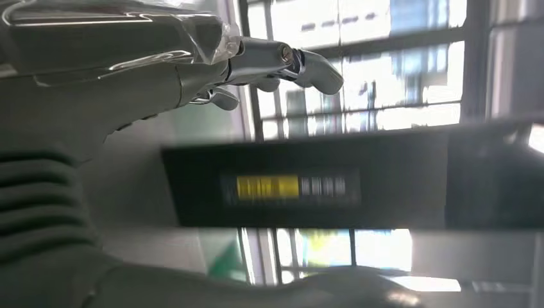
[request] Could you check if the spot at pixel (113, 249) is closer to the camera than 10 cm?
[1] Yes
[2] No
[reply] [2] No
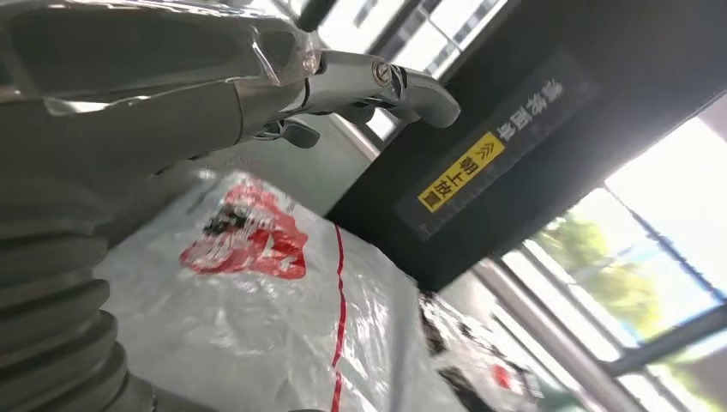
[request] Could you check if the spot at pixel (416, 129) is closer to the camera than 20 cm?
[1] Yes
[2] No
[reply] [2] No
